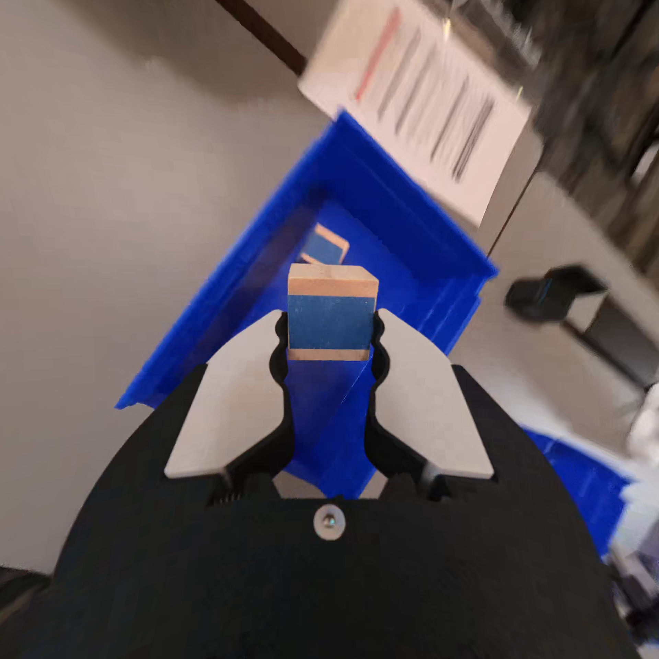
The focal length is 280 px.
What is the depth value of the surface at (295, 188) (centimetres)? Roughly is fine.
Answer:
24 centimetres.
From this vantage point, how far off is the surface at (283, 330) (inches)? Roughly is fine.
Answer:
5 inches.
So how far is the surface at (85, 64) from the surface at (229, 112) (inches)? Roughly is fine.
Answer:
5 inches.
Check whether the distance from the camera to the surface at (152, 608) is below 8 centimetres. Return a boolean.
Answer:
True
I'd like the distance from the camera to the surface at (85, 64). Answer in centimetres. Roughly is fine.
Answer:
25 centimetres.
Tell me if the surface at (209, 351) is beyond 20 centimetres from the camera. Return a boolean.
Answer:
True
